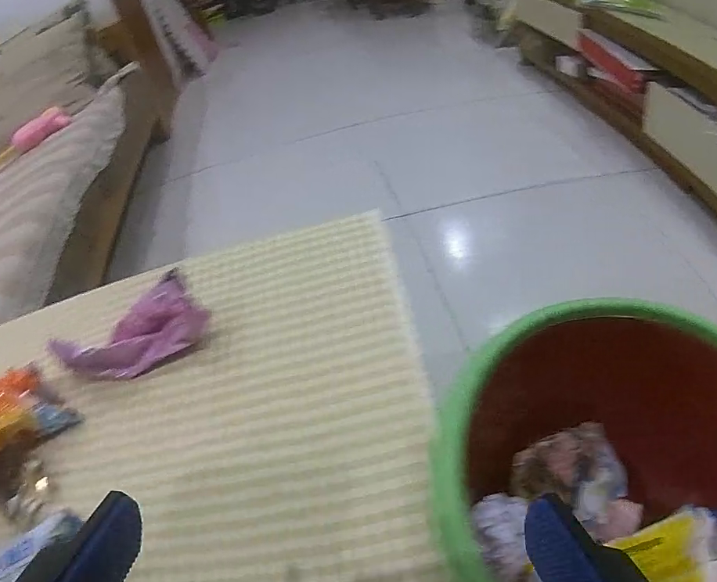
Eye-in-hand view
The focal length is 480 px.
From the lens, pixel <216, 33> is about 3.556 meters away.
Between pixel <335, 562> and pixel <705, 253>, the object deeper in the scene is pixel <705, 253>.
Along the camera's viewing axis, pixel <32, 508> is 0.269 meters out.
